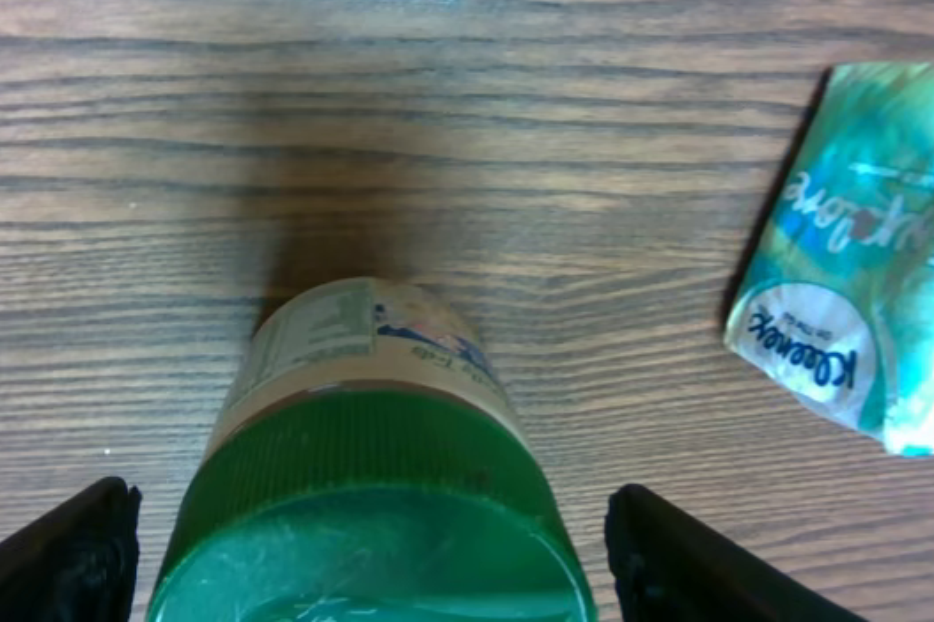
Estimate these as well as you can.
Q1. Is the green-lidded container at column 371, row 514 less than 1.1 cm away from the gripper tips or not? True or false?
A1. False

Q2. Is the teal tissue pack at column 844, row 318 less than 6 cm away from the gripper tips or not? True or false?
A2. False

